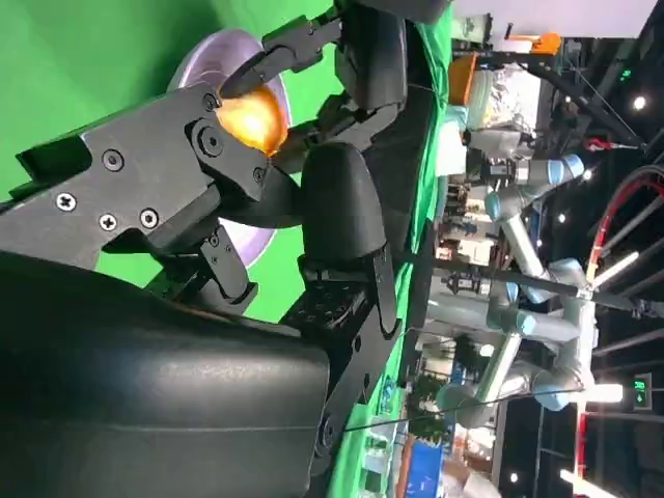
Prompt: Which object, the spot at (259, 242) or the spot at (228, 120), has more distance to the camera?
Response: the spot at (259, 242)

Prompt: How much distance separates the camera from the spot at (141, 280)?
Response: 11.0 in

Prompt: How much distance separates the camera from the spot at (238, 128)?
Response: 10.8 in

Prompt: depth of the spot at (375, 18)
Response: 8.9 in

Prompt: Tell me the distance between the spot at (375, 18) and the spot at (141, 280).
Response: 8.8 in

